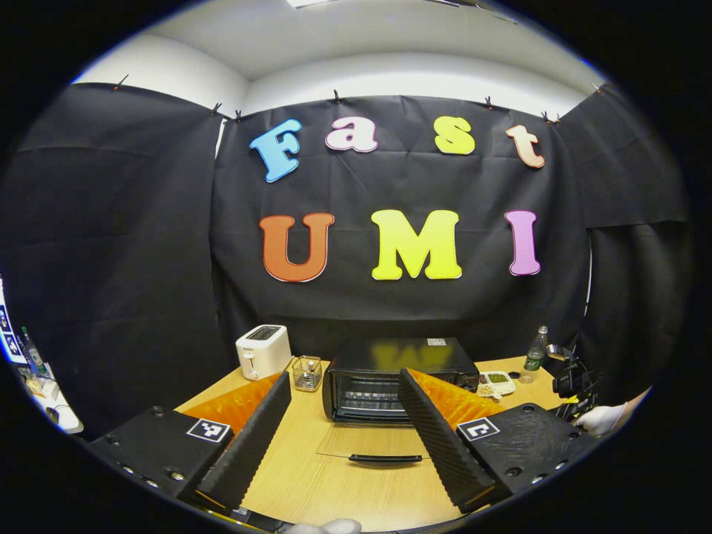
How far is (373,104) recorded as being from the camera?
79.2 centimetres

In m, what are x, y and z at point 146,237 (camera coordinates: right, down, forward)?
(-0.719, -0.122, 0.569)

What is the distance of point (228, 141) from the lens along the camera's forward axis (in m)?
0.839

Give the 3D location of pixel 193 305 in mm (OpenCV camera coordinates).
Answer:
(-629, 168, 748)

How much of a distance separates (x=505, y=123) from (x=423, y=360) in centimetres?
112.3

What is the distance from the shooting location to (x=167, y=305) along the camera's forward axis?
2.126 ft

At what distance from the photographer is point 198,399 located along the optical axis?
0.431m

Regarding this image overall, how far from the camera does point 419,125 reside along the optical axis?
78.2 cm

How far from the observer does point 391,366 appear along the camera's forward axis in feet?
1.380

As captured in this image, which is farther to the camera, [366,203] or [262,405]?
[366,203]

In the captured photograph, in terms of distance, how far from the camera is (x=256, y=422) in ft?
0.244

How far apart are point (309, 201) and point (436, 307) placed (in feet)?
2.049

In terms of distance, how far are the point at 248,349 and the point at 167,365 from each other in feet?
1.447

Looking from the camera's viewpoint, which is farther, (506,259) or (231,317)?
(231,317)

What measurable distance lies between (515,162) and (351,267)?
822 mm

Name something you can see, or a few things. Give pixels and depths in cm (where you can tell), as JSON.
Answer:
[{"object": "small wire basket", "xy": [307, 372]}, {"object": "black electric oven", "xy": [394, 374]}, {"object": "white toaster", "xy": [263, 351], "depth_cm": 57.6}]

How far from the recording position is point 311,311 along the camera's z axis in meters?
0.819

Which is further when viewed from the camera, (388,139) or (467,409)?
(388,139)
